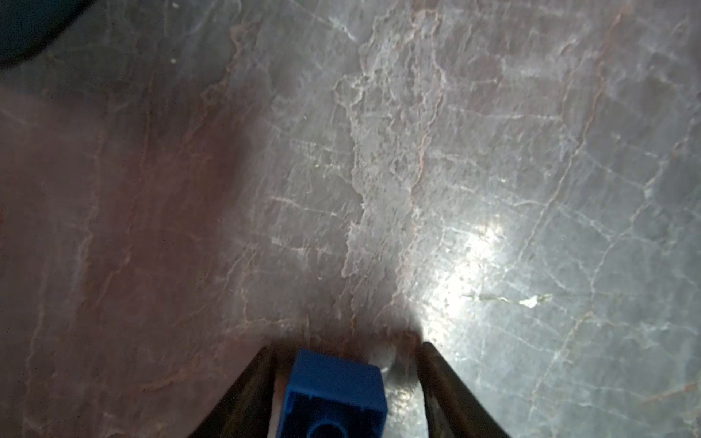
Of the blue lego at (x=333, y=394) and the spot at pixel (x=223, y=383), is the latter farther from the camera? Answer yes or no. yes
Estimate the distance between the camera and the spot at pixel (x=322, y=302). The spot at pixel (x=322, y=302) sits about 3.8 inches away.
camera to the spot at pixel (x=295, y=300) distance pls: That's 3.8 inches.
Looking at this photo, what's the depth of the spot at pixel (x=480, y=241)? About 3.7 inches from the camera.
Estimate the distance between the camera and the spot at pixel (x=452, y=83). I'd estimate 3.6 inches.
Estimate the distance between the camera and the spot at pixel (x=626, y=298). Its depth is about 3.8 inches.
